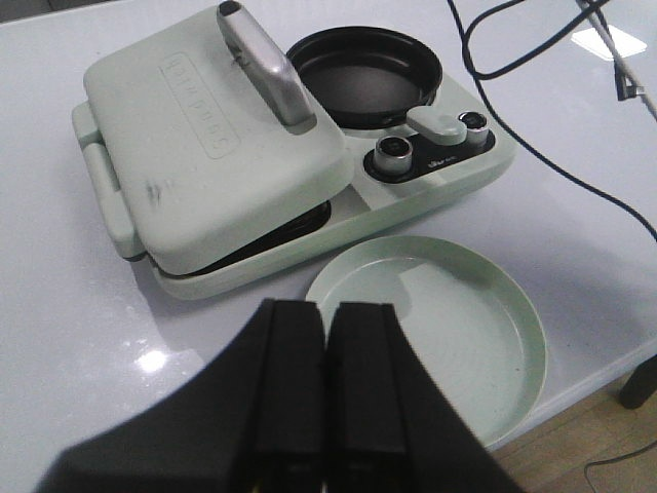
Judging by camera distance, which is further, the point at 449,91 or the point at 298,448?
the point at 449,91

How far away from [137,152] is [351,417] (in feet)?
1.178

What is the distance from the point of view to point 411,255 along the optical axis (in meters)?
0.444

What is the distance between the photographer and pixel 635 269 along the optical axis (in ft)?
1.474

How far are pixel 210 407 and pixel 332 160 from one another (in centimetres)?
29.4

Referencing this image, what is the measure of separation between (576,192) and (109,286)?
1.485 ft

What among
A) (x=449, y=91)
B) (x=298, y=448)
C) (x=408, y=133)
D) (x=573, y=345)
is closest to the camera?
(x=298, y=448)

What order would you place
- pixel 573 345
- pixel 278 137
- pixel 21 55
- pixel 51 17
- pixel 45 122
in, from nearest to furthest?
pixel 278 137 → pixel 573 345 → pixel 45 122 → pixel 21 55 → pixel 51 17

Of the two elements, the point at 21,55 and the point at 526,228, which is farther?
the point at 21,55

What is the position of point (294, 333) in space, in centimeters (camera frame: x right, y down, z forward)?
(-0.7, 2.2, 10.0)

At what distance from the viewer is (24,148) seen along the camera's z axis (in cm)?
55.2

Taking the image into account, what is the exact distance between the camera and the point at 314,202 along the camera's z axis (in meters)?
0.371

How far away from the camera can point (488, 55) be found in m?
0.680

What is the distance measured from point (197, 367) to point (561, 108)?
50.0 cm

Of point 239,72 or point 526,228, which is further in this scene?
point 526,228

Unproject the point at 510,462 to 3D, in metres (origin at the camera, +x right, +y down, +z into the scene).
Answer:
(0.393, 0.517, 1.099)

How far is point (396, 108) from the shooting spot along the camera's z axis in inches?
20.05

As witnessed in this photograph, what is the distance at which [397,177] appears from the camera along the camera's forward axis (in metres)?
0.433

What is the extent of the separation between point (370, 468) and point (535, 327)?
1.166 feet

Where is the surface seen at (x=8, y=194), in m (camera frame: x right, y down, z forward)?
(-0.319, -0.029, 0.505)

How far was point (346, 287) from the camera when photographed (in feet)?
1.394

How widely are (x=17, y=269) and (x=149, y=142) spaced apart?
0.175 meters

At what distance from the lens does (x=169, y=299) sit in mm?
425
